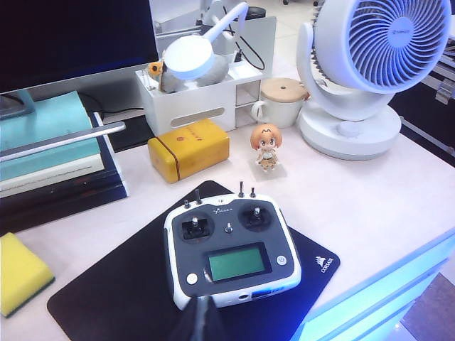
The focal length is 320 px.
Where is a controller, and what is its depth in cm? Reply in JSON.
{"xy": [231, 252], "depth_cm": 42.8}
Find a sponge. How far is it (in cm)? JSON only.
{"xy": [25, 273], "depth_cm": 42.4}
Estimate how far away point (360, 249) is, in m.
0.499
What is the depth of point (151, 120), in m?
0.681
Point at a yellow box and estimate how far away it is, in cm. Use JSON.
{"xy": [193, 147], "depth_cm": 58.5}
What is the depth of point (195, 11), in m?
0.792
